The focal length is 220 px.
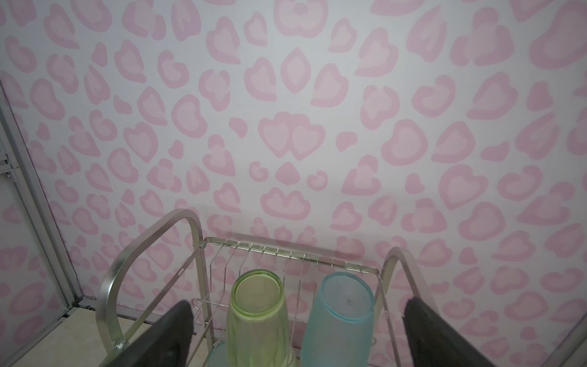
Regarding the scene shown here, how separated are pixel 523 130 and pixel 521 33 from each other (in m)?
0.125

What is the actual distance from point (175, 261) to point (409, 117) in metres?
0.590

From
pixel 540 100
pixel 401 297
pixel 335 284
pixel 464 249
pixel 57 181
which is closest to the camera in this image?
pixel 335 284

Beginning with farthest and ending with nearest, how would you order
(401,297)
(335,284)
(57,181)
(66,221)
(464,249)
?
(66,221)
(57,181)
(401,297)
(464,249)
(335,284)

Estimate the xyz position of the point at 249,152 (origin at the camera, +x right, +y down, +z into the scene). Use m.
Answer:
(-0.083, -0.055, 0.421)

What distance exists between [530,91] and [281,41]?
1.224ft

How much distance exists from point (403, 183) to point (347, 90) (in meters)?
0.182

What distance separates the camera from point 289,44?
0.352 metres

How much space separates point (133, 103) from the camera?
1.394 ft

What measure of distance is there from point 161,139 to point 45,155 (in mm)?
291

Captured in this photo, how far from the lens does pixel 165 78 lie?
1.316ft

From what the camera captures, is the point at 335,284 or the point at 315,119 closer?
the point at 335,284

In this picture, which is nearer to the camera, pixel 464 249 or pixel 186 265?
pixel 186 265

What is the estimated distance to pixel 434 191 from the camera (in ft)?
1.252

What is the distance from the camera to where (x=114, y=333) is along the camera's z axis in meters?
0.227

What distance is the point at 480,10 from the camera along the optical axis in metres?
0.294

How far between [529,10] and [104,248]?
3.024 ft

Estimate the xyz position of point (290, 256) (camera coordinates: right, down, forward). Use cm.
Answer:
(-0.4, 11.6, 37.3)

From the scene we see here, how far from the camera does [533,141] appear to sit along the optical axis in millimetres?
326

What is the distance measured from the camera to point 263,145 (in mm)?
412

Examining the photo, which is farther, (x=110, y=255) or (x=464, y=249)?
(x=110, y=255)

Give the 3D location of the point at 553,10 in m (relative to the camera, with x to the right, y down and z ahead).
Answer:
(0.336, -0.209, 0.279)

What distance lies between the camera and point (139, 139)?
449 millimetres
